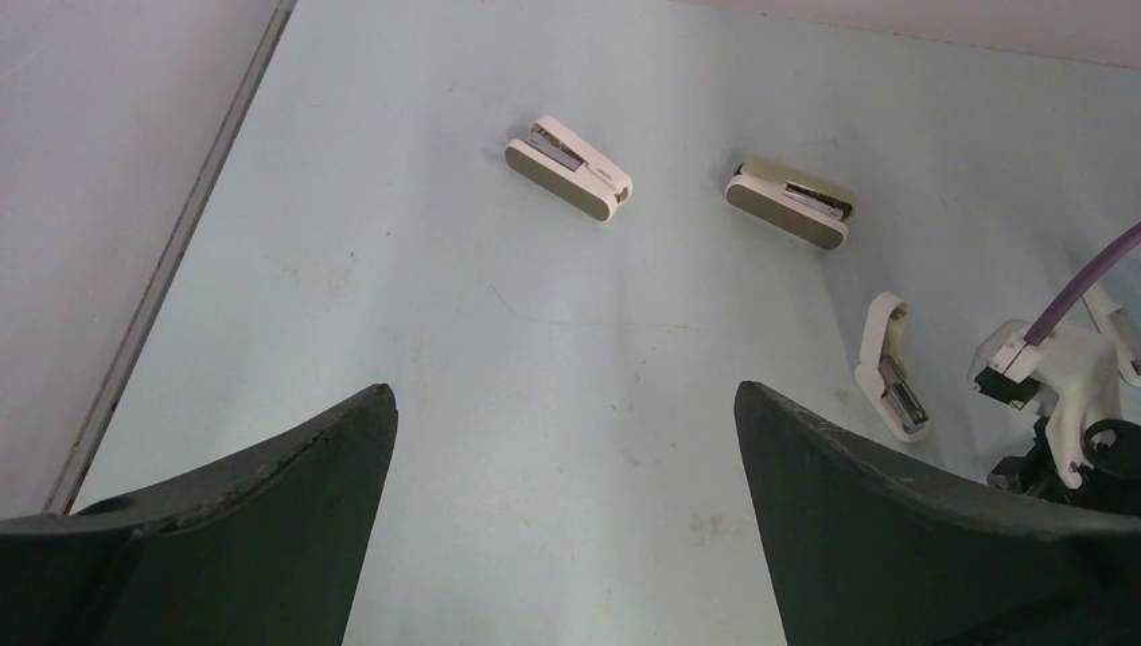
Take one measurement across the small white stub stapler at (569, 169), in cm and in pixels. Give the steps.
True size ≈ 4.8 cm
Edge pixels: (553, 192), (588, 144)
Apparent size = sqrt((588 - 553)^2 + (192 - 144)^2) = 59 px
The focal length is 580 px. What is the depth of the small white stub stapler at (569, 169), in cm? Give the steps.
Depth = focal length * true size / apparent size = 580 * 4.8 / 59 = 47.2 cm
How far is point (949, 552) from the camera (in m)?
0.065
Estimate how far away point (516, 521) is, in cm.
36.9
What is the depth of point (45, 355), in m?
0.367
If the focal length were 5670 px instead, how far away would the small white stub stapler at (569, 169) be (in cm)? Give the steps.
Depth = focal length * true size / apparent size = 5670 * 4.8 / 59 = 461.3 cm
